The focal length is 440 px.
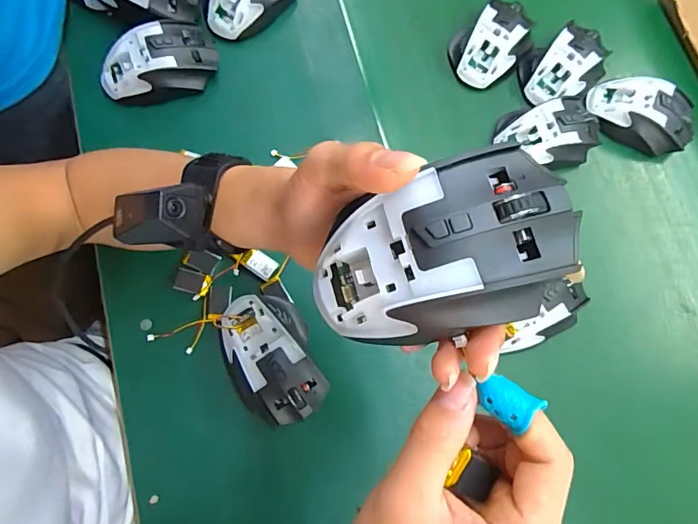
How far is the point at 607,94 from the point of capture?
503 mm

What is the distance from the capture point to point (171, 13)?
0.467 meters

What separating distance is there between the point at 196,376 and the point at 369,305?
284mm

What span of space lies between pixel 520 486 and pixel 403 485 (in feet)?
0.154

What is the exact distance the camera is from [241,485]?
1.320ft

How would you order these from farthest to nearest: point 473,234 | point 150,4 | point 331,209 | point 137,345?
point 150,4, point 137,345, point 331,209, point 473,234

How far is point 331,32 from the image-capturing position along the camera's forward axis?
49.4 centimetres

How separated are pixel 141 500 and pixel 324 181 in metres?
0.338

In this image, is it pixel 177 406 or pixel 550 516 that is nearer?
pixel 550 516

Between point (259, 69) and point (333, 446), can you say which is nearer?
point (333, 446)

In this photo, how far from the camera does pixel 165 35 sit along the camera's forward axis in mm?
447

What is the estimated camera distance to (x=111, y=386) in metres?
0.474

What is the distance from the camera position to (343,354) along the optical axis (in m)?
0.437

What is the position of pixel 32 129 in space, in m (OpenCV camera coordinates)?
(-0.327, -0.137, 0.459)

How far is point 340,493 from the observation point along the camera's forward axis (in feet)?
1.321

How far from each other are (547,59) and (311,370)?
41.7 cm

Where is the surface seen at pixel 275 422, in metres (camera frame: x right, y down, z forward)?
(-0.064, 0.140, 0.388)

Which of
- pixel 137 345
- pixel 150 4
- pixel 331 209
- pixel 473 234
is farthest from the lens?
pixel 150 4

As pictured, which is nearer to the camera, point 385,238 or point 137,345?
point 385,238

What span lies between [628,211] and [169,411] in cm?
51.1

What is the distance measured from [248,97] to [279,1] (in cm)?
10.7

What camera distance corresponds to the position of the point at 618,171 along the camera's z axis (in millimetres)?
495

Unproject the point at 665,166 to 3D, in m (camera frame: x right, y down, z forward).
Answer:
(0.358, -0.108, 0.503)
